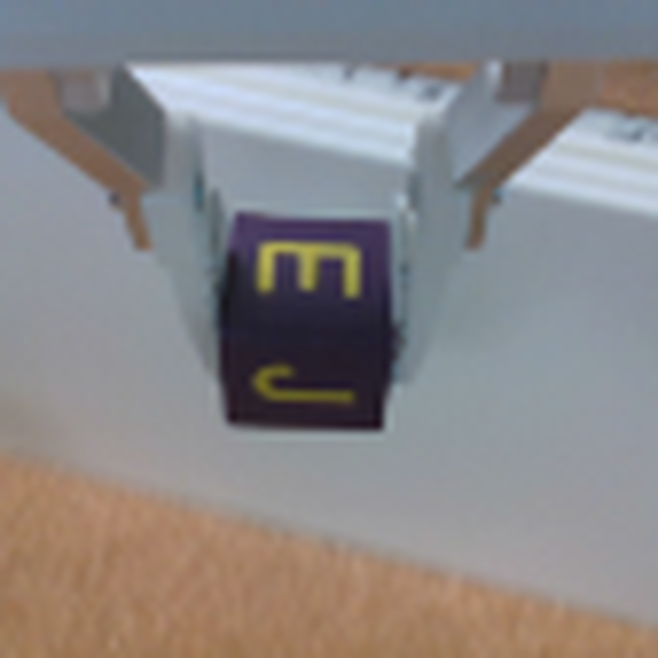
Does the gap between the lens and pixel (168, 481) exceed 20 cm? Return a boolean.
True

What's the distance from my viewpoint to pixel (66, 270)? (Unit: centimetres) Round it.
Depth: 39 cm.

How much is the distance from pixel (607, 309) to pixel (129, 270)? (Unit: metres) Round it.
Close to 0.21 m.

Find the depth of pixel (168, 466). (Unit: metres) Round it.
That's 0.47 m.

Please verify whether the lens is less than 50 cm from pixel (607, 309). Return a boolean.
True

